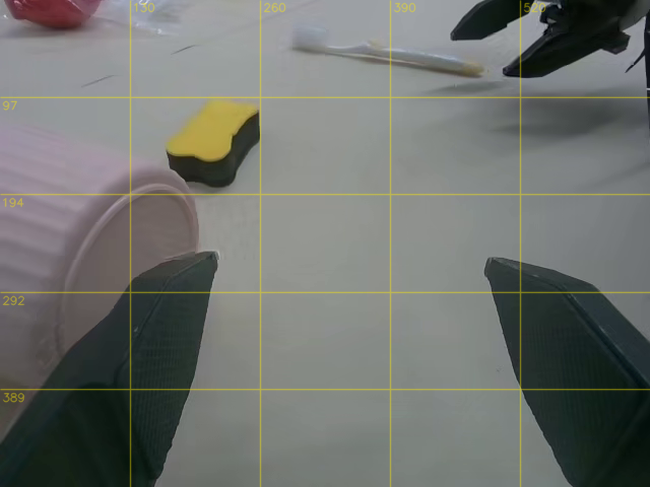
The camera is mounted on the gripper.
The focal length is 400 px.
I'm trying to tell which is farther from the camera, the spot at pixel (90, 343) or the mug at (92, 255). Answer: The mug at (92, 255).
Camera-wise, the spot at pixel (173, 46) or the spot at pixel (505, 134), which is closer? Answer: The spot at pixel (505, 134).
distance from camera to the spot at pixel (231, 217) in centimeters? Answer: 20.5 cm.
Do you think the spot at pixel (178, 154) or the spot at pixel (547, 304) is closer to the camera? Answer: The spot at pixel (547, 304).
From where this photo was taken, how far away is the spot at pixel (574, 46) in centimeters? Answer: 28.7 cm.
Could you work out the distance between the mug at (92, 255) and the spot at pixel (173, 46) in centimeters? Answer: 37.4 cm.
